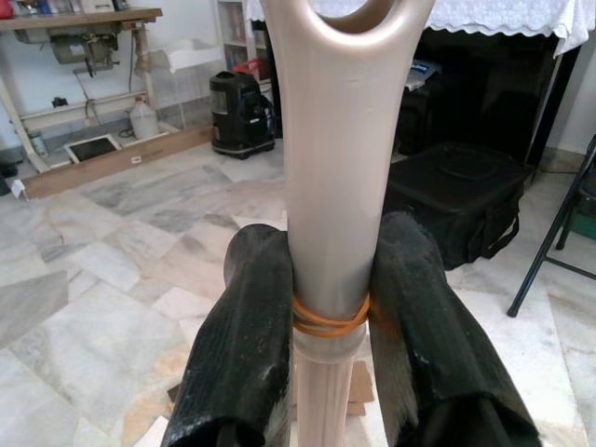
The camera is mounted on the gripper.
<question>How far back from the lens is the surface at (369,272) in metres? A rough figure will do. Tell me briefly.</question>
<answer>0.09 metres from the camera.</answer>
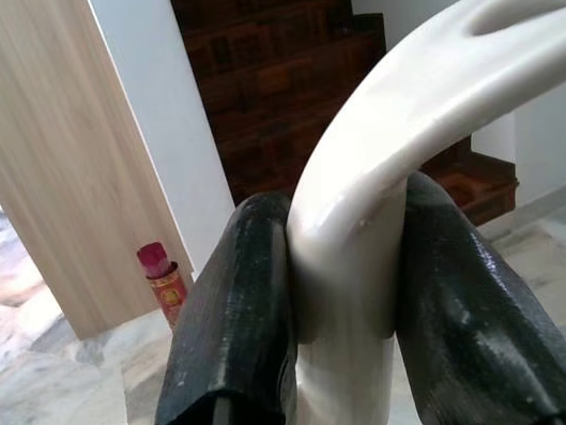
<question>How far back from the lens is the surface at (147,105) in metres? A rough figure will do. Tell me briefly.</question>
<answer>0.88 metres from the camera.</answer>
